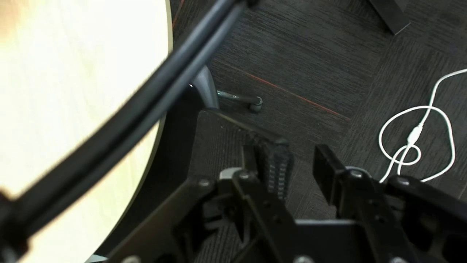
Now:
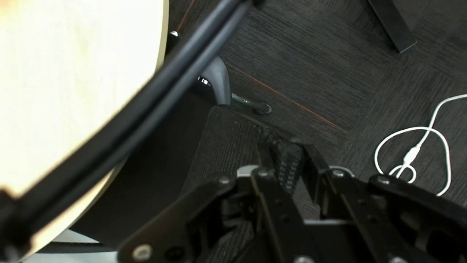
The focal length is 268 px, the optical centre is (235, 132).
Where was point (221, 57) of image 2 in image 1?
[216, 57]
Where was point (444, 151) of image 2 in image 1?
[446, 127]
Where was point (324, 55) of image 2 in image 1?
[319, 44]
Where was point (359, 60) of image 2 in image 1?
[354, 45]
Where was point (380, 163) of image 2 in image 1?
[385, 145]
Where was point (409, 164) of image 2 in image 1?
[413, 144]
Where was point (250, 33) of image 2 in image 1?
[243, 30]
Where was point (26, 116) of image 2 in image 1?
[38, 144]
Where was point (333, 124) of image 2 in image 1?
[335, 112]
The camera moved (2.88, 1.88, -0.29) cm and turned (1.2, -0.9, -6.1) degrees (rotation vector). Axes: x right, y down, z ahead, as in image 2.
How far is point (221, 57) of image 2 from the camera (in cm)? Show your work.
In image 1: (216, 57)
Lens distortion: small
With the camera's turn undone = (216, 57) rotated by (-1.2, 0.9, 6.1) degrees = (228, 62)
Shift in x = 228 - 221 = 7 px, too small to triangulate
Estimated depth: about 106.7 cm
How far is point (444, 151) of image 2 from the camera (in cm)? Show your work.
In image 1: (446, 127)
Lens distortion: small
With the camera's turn undone = (446, 127) rotated by (-1.2, 0.9, 6.1) degrees = (452, 156)
Shift in x = 452 - 444 = 8 px, too small to triangulate
Estimated depth: about 107.1 cm
